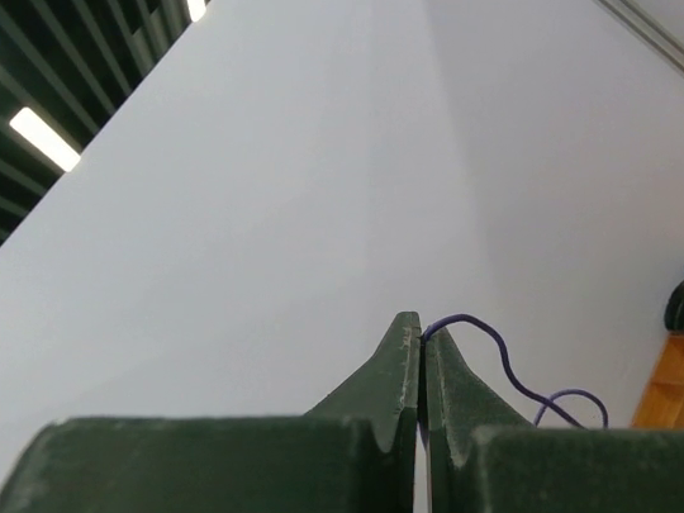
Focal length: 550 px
So which is further, the spot at [484, 236] or the spot at [36, 0]?
Answer: The spot at [36, 0]
In this picture, how far from the camera is the spot at [266, 134]?
Answer: Approx. 0.796 m
How far is the spot at [595, 22] to the spot at [644, 260]?
Answer: Approx. 0.427 m
